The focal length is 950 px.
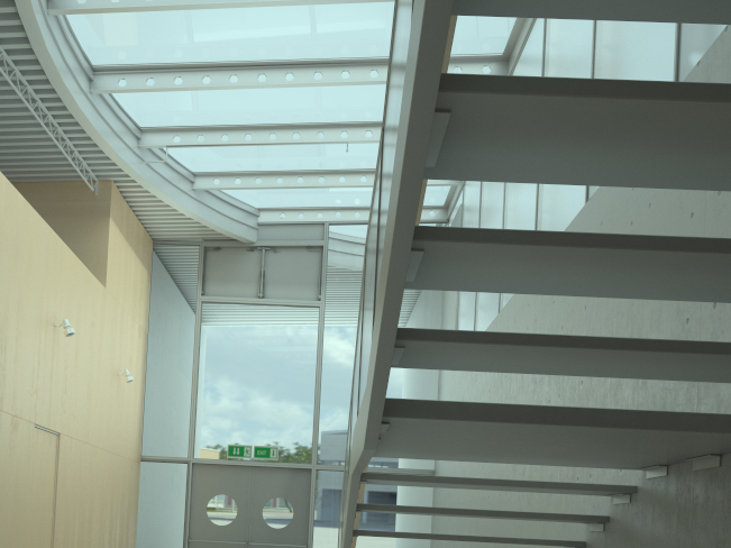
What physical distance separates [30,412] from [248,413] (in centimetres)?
608

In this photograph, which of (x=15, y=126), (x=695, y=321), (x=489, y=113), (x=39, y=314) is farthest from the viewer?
(x=15, y=126)

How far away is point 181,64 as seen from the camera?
10.9 meters

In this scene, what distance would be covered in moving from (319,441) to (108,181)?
512cm

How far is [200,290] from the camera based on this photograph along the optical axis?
1560cm

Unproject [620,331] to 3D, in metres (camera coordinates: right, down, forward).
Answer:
(1.51, 0.36, 5.87)

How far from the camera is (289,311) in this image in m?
15.6

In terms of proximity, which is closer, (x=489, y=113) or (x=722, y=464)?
(x=489, y=113)

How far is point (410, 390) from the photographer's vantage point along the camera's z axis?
50.3 ft

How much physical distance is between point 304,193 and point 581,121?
13179mm

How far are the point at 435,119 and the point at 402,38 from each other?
759 mm

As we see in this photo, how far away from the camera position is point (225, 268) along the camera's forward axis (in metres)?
15.8

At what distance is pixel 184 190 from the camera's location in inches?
551

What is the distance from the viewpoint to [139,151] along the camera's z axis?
12.6 m

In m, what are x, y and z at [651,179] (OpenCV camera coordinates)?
(0.70, -0.22, 2.54)

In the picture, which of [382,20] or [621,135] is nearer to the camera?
[621,135]

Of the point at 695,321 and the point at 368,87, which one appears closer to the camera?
the point at 695,321

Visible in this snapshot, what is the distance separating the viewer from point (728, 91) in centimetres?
213

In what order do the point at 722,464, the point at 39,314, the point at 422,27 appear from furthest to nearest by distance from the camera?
1. the point at 39,314
2. the point at 722,464
3. the point at 422,27

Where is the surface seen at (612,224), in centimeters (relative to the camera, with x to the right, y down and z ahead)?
(153, -27, 632)

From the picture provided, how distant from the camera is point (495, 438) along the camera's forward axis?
3938 mm

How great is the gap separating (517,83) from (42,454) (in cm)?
877

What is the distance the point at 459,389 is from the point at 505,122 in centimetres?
1074
